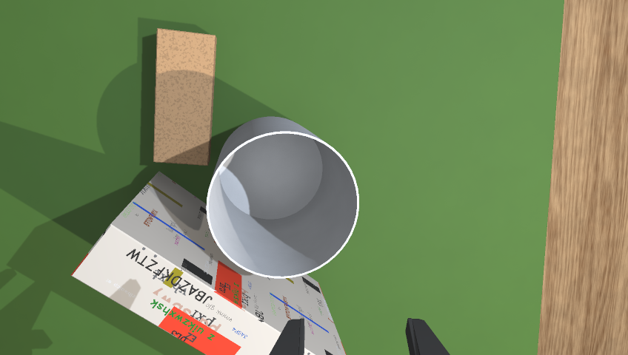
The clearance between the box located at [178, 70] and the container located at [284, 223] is 0.3 inches.
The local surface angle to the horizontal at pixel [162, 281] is 0°.
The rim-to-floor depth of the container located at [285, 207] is 5.2 inches.
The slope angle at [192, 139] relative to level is 0°.
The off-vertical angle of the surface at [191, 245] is 0°.
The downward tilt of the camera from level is 74°.
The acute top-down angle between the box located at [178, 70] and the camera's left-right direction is 84°.
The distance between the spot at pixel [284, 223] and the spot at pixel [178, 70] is 6.8 inches.
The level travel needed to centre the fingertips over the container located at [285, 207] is 0.8 inches.
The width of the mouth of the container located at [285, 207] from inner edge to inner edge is 4.1 inches.
